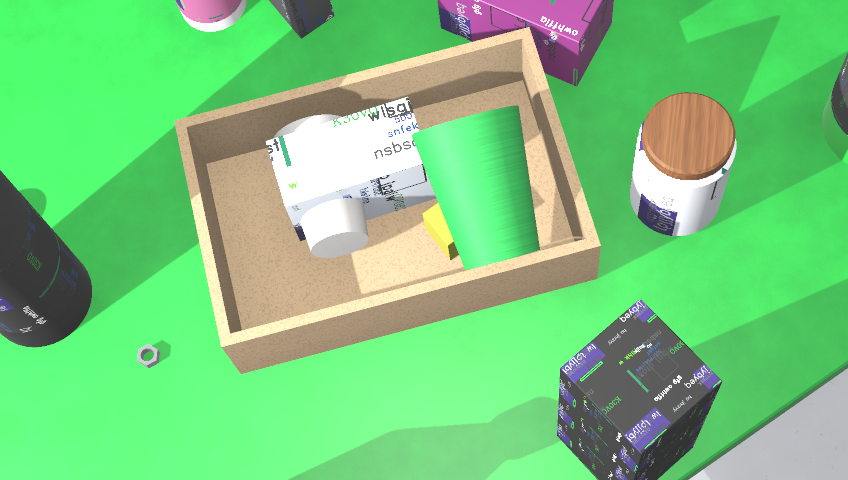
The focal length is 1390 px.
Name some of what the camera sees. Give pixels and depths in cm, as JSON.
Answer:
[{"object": "nut", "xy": [144, 351], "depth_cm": 113.8}]

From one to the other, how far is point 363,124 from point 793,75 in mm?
374

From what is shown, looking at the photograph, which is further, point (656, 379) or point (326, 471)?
point (326, 471)

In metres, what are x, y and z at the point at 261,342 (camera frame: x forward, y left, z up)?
(1.072, 0.125, -0.079)

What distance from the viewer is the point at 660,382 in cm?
90.4

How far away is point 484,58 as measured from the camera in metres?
1.15

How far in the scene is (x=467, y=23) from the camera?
1197mm

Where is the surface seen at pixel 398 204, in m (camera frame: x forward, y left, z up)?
(1.156, 0.021, 0.029)

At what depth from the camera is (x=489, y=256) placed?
3.444 feet

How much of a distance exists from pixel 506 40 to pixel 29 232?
40.7 centimetres

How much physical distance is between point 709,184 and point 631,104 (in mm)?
165

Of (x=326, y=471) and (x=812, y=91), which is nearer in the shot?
(x=326, y=471)

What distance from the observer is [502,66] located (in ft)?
3.84

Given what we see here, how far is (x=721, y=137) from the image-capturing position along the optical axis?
3.402 ft

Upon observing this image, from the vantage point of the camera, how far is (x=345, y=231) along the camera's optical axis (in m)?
1.10

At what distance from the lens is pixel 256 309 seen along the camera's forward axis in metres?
1.15

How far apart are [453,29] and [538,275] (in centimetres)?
25.7
